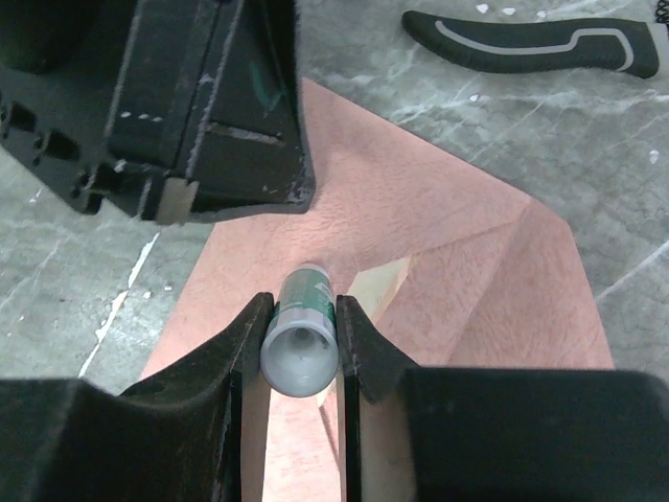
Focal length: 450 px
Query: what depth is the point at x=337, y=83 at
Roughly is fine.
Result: Approximately 18 cm.
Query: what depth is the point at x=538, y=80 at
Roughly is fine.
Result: Approximately 18 cm.
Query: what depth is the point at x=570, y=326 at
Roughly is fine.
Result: Approximately 19 cm.
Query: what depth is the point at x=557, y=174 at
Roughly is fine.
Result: Approximately 19 cm.
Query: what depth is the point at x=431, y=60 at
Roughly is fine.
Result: Approximately 18 cm.
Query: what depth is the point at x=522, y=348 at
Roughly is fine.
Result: Approximately 19 cm.
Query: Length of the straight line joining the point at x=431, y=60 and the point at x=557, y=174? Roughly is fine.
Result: approx 7 cm
